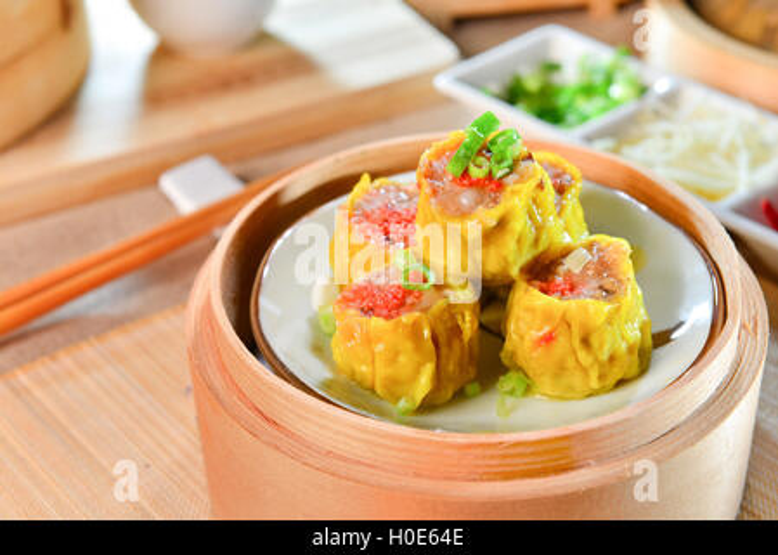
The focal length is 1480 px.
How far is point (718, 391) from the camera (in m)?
0.42
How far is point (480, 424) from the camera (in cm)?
41.9
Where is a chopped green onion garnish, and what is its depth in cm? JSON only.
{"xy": [472, 143], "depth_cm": 42.0}
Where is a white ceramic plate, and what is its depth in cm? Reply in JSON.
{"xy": [609, 215], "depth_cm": 48.0}
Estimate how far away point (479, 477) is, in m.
0.40
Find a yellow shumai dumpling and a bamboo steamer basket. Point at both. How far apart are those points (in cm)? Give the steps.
Yellow shumai dumpling: at (577, 319), depth ≈ 41.7 cm
Bamboo steamer basket: at (468, 469), depth ≈ 39.9 cm
Gap across the image ≈ 5.1 cm
Depth gap = 41.7 − 39.9 = 1.8 cm
Straight-line distance = √(gap across the image² + depth gap²) = √(5.1² + 1.8²) = 5.4 cm
